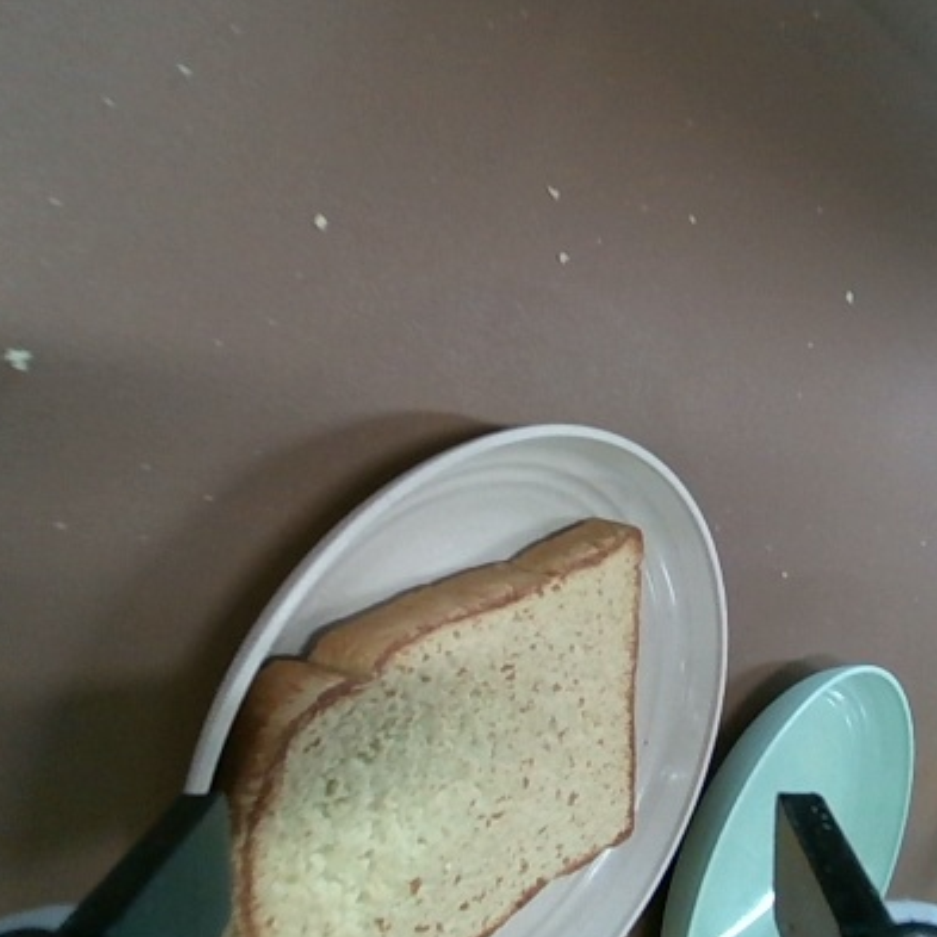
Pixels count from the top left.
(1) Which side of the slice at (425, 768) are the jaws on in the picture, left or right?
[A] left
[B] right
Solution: B
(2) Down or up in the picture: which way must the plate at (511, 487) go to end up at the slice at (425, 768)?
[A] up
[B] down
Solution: B
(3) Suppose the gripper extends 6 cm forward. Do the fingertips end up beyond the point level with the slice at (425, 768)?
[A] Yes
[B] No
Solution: B
